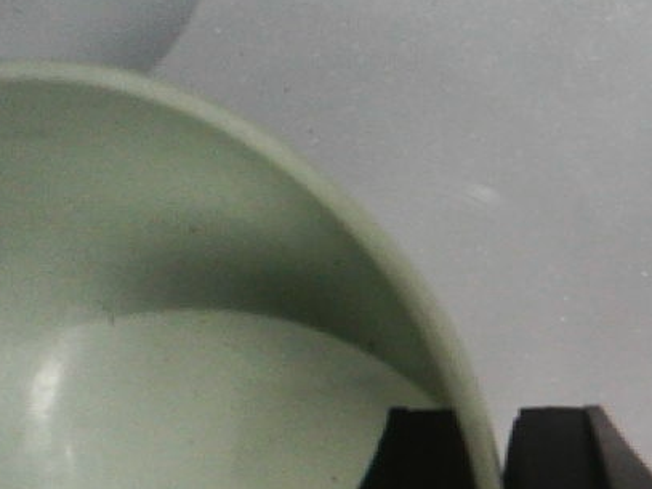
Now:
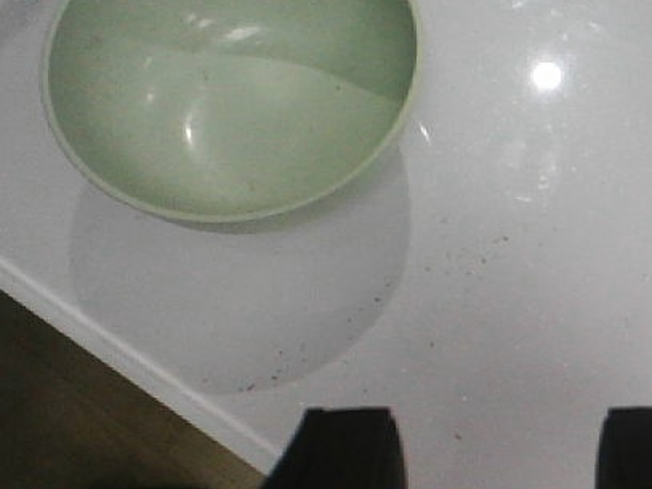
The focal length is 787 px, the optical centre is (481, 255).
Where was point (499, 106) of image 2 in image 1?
[643, 286]
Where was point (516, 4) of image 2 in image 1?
[646, 55]
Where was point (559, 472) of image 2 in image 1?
out of view
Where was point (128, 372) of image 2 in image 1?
out of view
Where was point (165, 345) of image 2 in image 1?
out of view
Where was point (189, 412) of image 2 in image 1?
out of view
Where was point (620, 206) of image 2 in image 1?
out of view
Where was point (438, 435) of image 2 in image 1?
out of view
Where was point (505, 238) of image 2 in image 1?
out of view
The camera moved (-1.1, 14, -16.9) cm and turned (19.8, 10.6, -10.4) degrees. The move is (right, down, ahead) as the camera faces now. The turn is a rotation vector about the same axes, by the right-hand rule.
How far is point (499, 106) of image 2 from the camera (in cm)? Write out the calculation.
In image 1: (643, 286)
Lens distortion: small
With the camera's turn undone = (643, 286) rotated by (-19.8, -10.6, 10.4) degrees = (467, 587)
Parallax in y = 587 - 106 = 481 px
Pixels from centre = 587 - 255 = 332 px
Depth = (focal length × move down - pixels from centre × move ahead) / parallax = (787 × 14 - 332 × (-16.9)) / 481 = (11018 - (-5610.8)) / 481 = 16628.8 / 481 = 34.6 cm
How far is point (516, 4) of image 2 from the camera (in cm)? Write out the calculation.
In image 1: (646, 55)
Lens distortion: small
With the camera's turn undone = (646, 55) rotated by (-19.8, -10.6, 10.4) degrees = (503, 351)
Parallax in y = 351 - 4 = 347 px
Pixels from centre = 351 - 255 = 96 px
Depth = (focal length × move down - pixels from centre × move ahead) / parallax = (787 × 14 - 96 × (-16.9)) / 347 = (11018 - (-1622.4)) / 347 = 12640.4 / 347 = 36.4 cm
